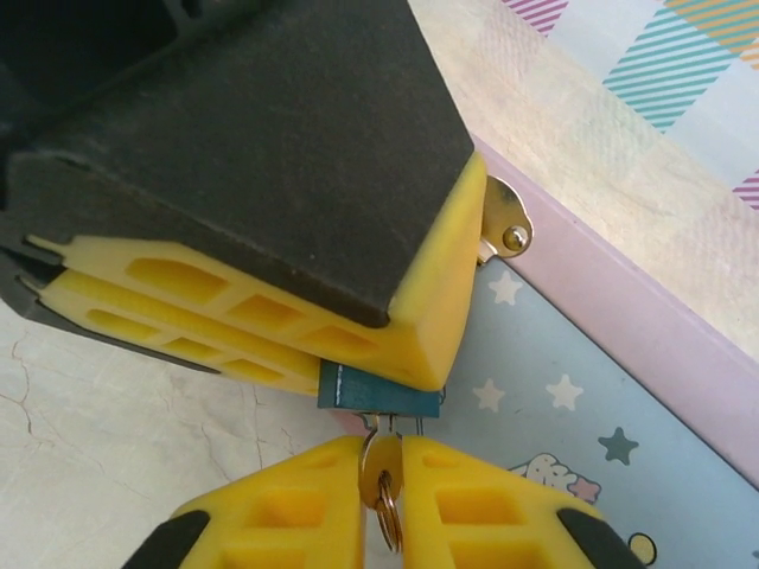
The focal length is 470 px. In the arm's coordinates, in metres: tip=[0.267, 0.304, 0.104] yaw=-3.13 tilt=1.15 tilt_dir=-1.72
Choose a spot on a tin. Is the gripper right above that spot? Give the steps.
Tin: pixel (569, 403)
Going straight down, the gripper lands at: (381, 461)
Error right in the image ≈ 0.033 m
Error up in the image ≈ 0.009 m
Image right, in the arm's axes = (cos(yaw), sin(yaw)) = (cos(-3.13), sin(-3.13)) = (-1.000, -0.012)
Image up, in the arm's axes = (-sin(yaw), cos(yaw)) = (0.012, -1.000)
Move = error right × image right + error up × image up = 0.033 × (-1.000, -0.012) + 0.009 × (0.012, -1.000) = (-0.033, -0.009) m
Goal = tip + move = (0.267, 0.304) + (-0.033, -0.009) = (0.234, 0.295) m
Length of the move = √((-0.033)² + (-0.009)²) = 0.034 m
Lined up (within 0.02 m)? 0.034 ≥ 0.02, so no
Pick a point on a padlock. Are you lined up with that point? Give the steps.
Padlock: pixel (377, 389)
Going straight down, the gripper lands at: (381, 461)
Error right in the image ≈ -0.008 m
Error up in the image ≈ 0.005 m
Image right, in the arm's axes = (cos(yaw), sin(yaw)) = (cos(-3.13), sin(-3.13)) = (-1.000, -0.012)
Image up, in the arm's axes = (-sin(yaw), cos(yaw)) = (0.012, -1.000)
Move = error right × image right + error up × image up = -0.008 × (-1.000, -0.012) + 0.005 × (0.012, -1.000) = (0.008, -0.005) m
Goal = tip + move = (0.267, 0.304) + (0.008, -0.005) = (0.275, 0.299) m
Length of the move = √(0.008² + (-0.005)²) = 0.009 m
Lined up (within 0.02 m)? 0.009 < 0.02, so yes
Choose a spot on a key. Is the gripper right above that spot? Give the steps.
Key: pixel (375, 448)
Going straight down, the gripper lands at: (381, 461)
Error right in the image ≈ -0.005 m
Error up in the image ≈ -0.001 m
Image right, in the arm's axes = (cos(yaw), sin(yaw)) = (cos(-3.13), sin(-3.13)) = (-1.000, -0.012)
Image up, in the arm's axes = (-sin(yaw), cos(yaw)) = (0.012, -1.000)
Move = error right × image right + error up × image up = -0.005 × (-1.000, -0.012) + (-0.001) × (0.012, -1.000) = (0.005, 0.001) m
Goal = tip + move = (0.267, 0.304) + (0.005, 0.001) = (0.272, 0.305) m
Length of the move = √(0.005² + 0.001²) = 0.005 m
Lined up (within 0.02 m)? 0.005 < 0.02, so yes
